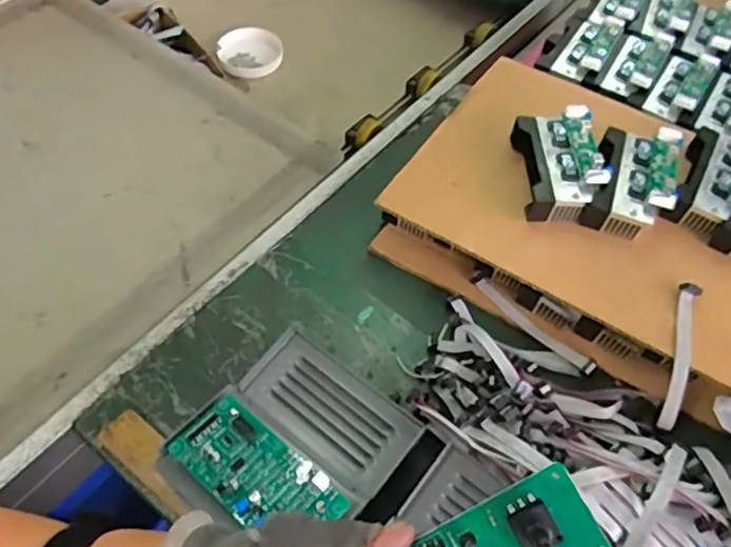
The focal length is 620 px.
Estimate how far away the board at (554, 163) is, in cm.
66.2
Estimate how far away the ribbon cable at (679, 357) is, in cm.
57.2
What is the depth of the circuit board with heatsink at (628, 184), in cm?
65.2
